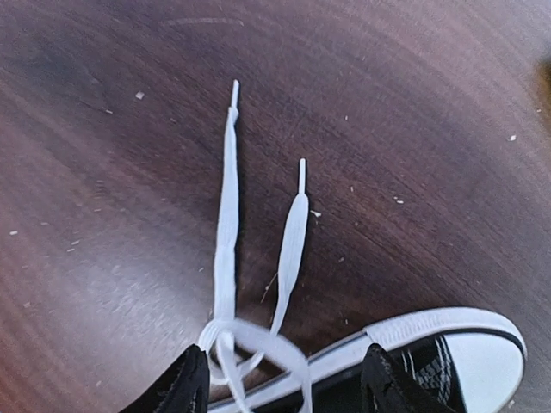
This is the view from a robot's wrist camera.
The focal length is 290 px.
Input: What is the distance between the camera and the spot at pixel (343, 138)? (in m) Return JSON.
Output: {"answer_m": 0.153}
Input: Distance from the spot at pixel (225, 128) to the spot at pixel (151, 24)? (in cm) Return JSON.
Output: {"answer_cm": 9.7}
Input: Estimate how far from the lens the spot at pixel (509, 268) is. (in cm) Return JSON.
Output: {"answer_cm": 15.1}
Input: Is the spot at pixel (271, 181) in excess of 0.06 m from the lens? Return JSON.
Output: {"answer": true}
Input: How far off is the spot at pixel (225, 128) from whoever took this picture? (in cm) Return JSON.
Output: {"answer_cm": 15.0}
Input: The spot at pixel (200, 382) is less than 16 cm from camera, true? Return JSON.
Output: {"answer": true}
